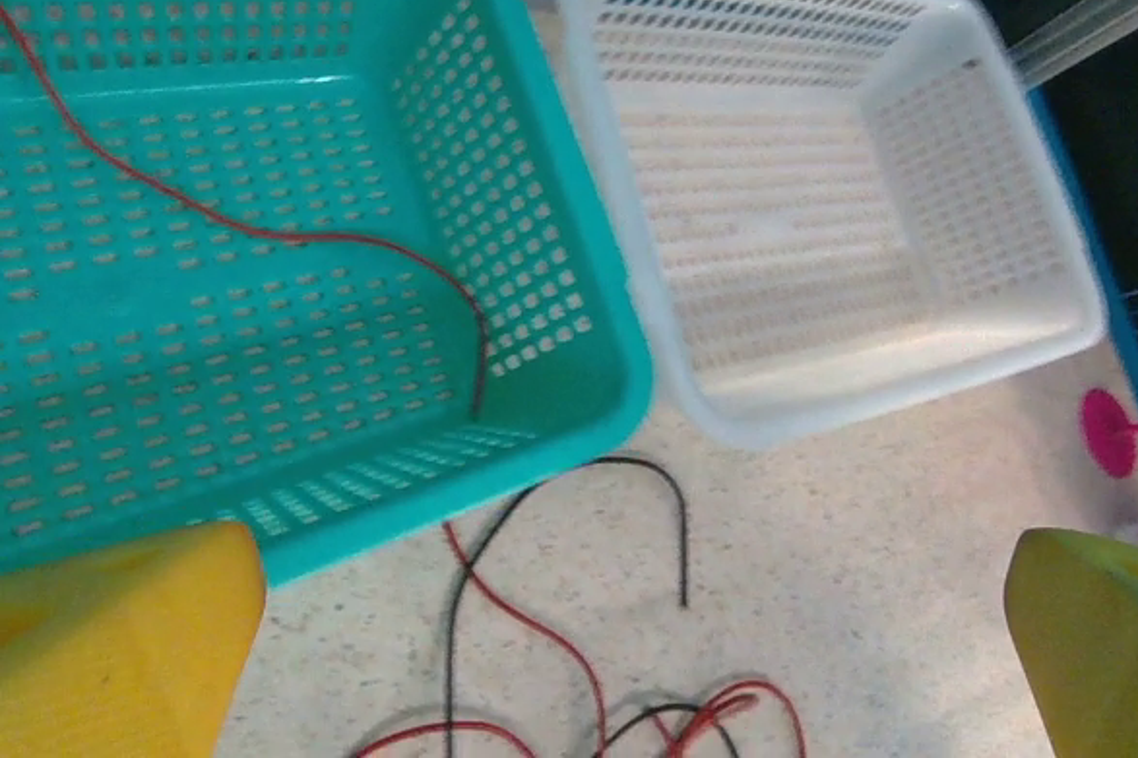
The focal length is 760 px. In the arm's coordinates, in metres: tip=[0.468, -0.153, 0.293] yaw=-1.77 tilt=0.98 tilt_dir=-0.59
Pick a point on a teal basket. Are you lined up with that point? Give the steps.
Teal basket: at (303, 45)
Where the gripper would land if it went straight down: (309, 593)
Error right in the picture ~ -0.048 m
Error up in the picture ~ 0.248 m
Picture right, in the arm's axes = (cos(yaw), sin(yaw)) = (cos(-1.77), sin(-1.77)) = (-0.198, -0.980)
Picture up, in the arm's axes = (-sin(yaw), cos(yaw)) = (0.980, -0.198)
Move = error right * picture right + error up * picture up = -0.048 * (-0.198, -0.980) + 0.248 * (0.980, -0.198) = (0.253, -0.002) m
Target = tip + move = (0.468, -0.153) + (0.253, -0.002) = (0.721, -0.155) m
Distance to move = sqrt(0.253**2 + (-0.002)**2) = 0.253 m
Lined up (within 0.02 m)? 0.253 >= 0.02, so no
